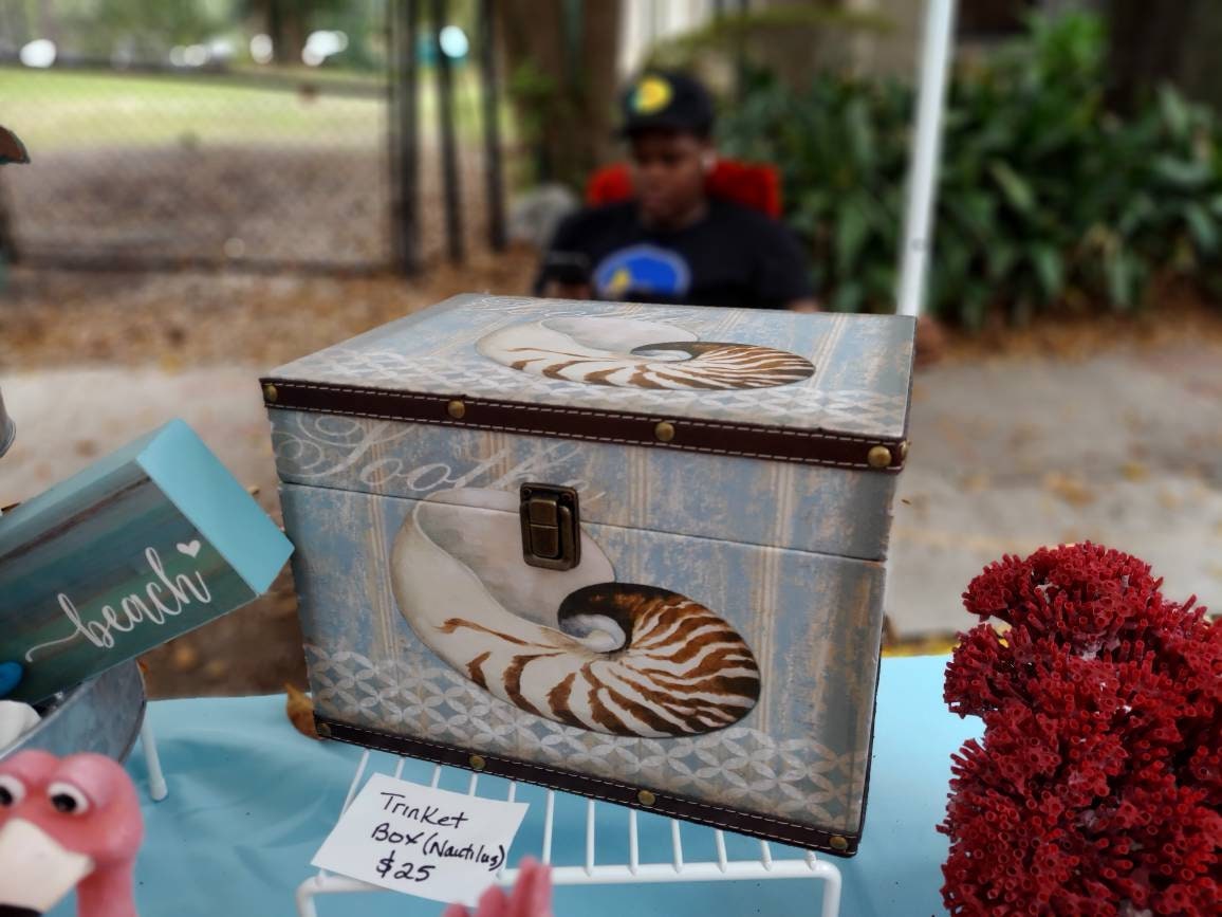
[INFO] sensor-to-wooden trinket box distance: 0.545 metres
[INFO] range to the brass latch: 0.540 metres
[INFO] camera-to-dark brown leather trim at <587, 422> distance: 0.522 metres
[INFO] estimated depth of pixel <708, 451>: 0.511 metres
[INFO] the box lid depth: 0.544 metres
